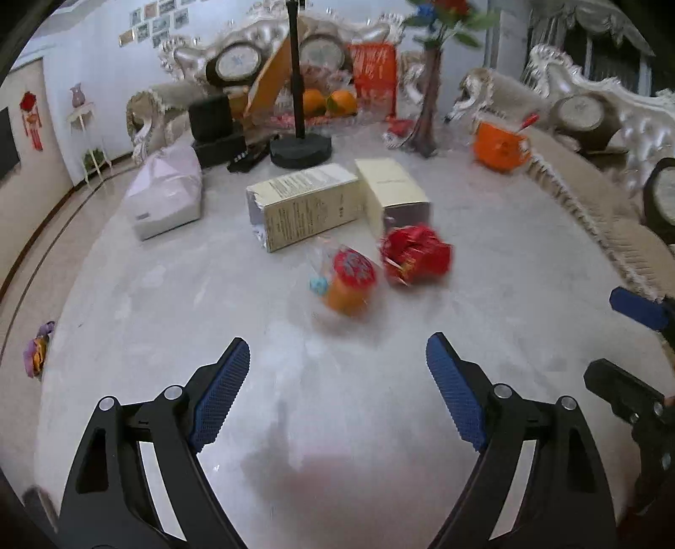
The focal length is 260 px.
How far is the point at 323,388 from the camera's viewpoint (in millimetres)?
146

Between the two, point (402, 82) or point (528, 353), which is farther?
point (402, 82)

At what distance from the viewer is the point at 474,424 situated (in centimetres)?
6.1

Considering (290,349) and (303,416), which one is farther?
(290,349)

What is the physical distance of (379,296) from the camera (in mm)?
194

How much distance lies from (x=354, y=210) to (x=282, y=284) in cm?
10.5

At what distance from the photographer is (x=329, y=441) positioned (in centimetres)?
12.4

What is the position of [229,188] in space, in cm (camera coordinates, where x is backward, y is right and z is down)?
(-32.0, -14.6, -11.7)

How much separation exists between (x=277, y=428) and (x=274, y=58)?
0.62 m

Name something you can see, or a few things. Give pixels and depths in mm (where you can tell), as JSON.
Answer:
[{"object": "small purple wrapper", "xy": [38, 348]}, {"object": "flower vase", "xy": [425, 122], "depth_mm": 364}, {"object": "crumpled red wrapper", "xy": [415, 254], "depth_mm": 182}, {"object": "white bag", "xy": [167, 198], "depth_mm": 236}, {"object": "orange mug", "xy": [499, 146], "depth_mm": 339}, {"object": "pale marble table", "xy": [177, 303], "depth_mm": 189}]

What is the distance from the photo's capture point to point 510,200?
306mm

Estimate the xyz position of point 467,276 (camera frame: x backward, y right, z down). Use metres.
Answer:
(-0.207, 0.114, 0.002)

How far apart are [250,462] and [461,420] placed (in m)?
0.12

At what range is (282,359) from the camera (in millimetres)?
160

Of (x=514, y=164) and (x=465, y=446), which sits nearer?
(x=465, y=446)

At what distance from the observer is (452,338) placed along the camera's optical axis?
167mm

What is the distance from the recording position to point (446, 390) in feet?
0.29

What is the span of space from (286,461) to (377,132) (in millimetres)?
558
